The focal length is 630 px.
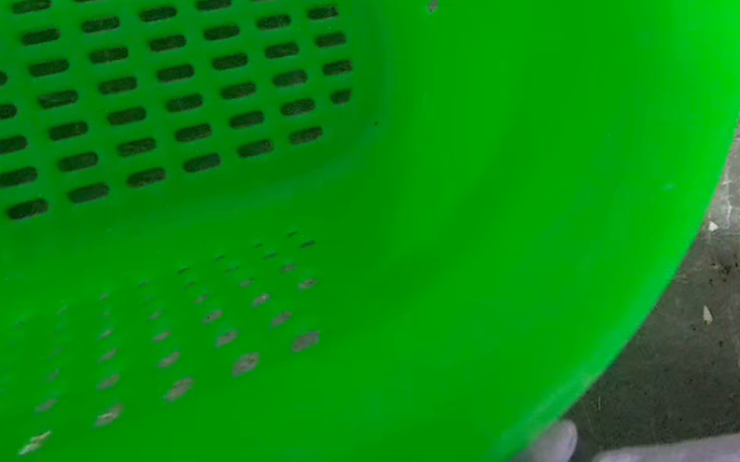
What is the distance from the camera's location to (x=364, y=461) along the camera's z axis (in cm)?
7.0

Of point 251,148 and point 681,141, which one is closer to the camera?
point 681,141

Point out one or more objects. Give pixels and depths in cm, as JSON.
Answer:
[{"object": "green basket", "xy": [121, 29], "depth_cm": 15.4}]

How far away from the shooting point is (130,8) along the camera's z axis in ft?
0.507

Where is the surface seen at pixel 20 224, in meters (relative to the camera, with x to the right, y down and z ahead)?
(-0.070, -0.002, 0.155)

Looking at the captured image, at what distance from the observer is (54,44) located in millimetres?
154

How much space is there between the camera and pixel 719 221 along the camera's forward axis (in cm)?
16.6

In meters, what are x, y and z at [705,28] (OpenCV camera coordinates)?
(0.041, -0.023, 0.068)

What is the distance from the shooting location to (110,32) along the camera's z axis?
15.4 cm

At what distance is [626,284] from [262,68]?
111 mm

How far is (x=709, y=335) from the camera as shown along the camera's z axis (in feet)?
0.547

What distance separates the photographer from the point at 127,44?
6.09 inches

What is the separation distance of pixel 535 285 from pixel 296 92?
0.098 metres

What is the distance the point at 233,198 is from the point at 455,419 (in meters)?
0.099

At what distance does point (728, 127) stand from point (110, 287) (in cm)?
12.8

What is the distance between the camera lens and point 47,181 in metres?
0.155

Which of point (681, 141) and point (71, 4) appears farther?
point (71, 4)
